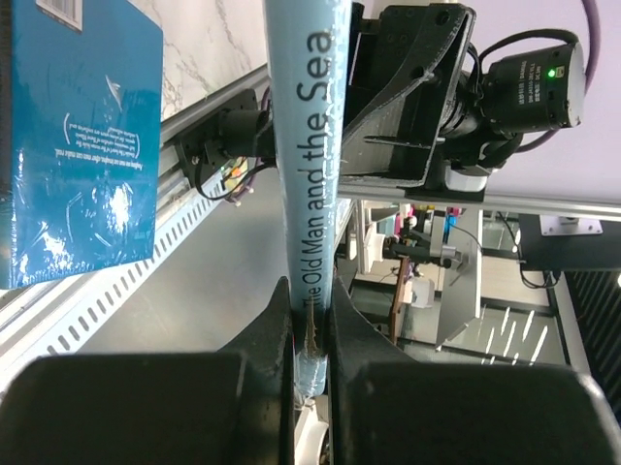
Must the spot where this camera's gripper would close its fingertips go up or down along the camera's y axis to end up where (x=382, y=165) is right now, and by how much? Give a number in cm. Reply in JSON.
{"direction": "up", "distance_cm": 6.0}

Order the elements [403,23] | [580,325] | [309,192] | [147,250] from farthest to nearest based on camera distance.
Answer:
[580,325], [147,250], [403,23], [309,192]

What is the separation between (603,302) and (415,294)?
6.456ft

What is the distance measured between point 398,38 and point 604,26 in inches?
21.29

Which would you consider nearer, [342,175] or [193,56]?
[342,175]

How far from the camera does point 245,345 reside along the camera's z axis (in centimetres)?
8.3

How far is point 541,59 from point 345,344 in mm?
266

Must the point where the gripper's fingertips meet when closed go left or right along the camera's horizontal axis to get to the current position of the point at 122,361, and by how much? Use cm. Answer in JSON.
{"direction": "left", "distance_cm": 1.6}

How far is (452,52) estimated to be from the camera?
8.33 inches

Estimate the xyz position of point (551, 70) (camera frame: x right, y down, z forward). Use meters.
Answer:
(0.155, -0.108, 0.247)

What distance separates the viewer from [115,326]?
0.380 m

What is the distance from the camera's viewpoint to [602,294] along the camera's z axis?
3.991m

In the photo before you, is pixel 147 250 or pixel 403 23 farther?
pixel 147 250

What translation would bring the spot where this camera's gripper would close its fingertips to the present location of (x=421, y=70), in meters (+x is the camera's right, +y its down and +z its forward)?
(0.060, -0.109, 0.060)

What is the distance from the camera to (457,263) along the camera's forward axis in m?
0.993

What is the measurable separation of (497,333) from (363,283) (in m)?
1.652

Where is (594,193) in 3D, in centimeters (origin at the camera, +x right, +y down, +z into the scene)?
(53.4, -7.8, 72.1)

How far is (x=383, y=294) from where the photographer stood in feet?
13.437

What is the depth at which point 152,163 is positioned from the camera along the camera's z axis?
352 mm

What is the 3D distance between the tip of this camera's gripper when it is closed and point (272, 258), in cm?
58.7

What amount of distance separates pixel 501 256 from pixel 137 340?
4.699 m

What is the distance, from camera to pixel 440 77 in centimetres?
21.7

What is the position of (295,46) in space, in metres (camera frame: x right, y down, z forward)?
(-0.003, -0.030, 0.060)

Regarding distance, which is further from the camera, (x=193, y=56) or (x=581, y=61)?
(x=193, y=56)

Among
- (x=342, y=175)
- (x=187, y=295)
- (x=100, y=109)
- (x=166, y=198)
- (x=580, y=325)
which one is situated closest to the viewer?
(x=342, y=175)

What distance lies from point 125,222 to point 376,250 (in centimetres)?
125.3

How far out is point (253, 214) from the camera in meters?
0.640
